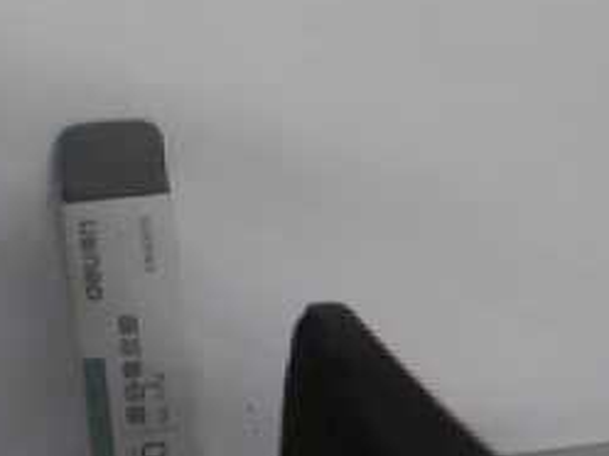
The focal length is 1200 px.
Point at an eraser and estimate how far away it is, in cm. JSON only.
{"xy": [111, 165], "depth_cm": 17.7}
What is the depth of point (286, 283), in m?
0.19
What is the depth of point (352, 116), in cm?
18.2
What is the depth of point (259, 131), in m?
0.18
